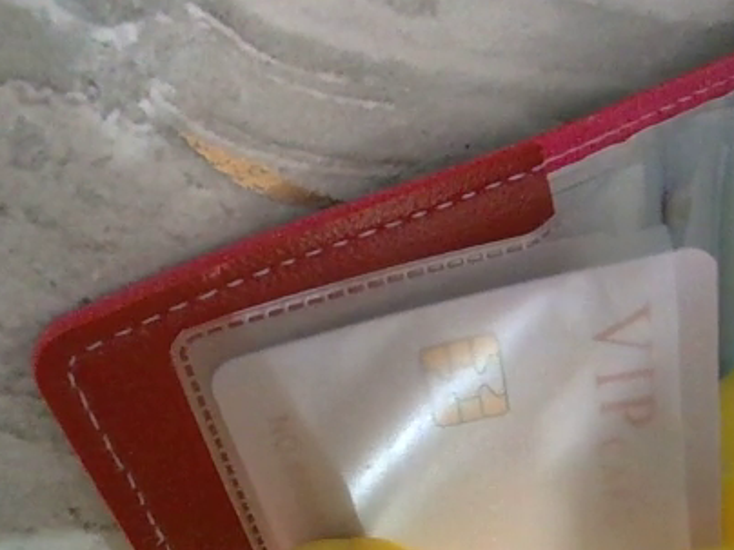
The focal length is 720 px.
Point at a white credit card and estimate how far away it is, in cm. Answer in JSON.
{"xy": [511, 420], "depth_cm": 8.4}
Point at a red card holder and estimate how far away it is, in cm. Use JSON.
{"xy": [138, 402], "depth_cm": 7.4}
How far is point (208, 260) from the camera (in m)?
0.07
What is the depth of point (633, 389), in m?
0.08
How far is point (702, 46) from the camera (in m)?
0.10
